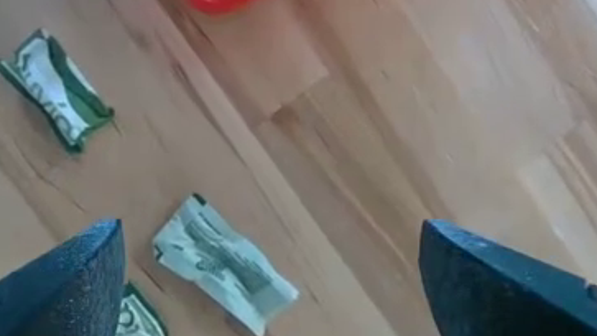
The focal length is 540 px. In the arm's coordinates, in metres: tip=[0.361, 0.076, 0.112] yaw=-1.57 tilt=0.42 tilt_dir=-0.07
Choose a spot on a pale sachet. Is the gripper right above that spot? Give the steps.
Pale sachet: at (211, 256)
Where the gripper would land: (243, 209)
Error right in the picture ≈ -0.014 m
Error up in the picture ≈ -0.019 m
Picture right, in the arm's axes = (cos(yaw), sin(yaw)) = (cos(-1.57), sin(-1.57)) = (0.001, -1.000)
Picture up, in the arm's axes = (-sin(yaw), cos(yaw)) = (1.000, 0.001)
Move = error right · picture right + error up · picture up = -0.014 · (0.001, -1.000) + (-0.019) · (1.000, 0.001) = (-0.019, 0.014) m
New position = tip + move = (0.361, 0.076) + (-0.019, 0.014) = (0.342, 0.090) m
Length of the move = √((-0.019)² + 0.014²) = 0.024 m
Lined up (within 0.02 m)? 0.024 ≥ 0.02, so no
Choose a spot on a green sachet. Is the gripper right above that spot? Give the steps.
Green sachet: at (43, 73)
Where the gripper would land: (243, 209)
Error right in the picture ≈ -0.083 m
Error up in the picture ≈ 0.056 m
Picture right, in the arm's axes = (cos(yaw), sin(yaw)) = (cos(-1.57), sin(-1.57)) = (0.001, -1.000)
Picture up, in the arm's axes = (-sin(yaw), cos(yaw)) = (1.000, 0.001)
Move = error right · picture right + error up · picture up = -0.083 · (0.001, -1.000) + 0.056 · (1.000, 0.001) = (0.056, 0.083) m
New position = tip + move = (0.361, 0.076) + (0.056, 0.083) = (0.417, 0.159) m
Length of the move = √(0.056² + 0.083²) = 0.100 m
Lined up (within 0.02 m)? 0.100 ≥ 0.02, so no
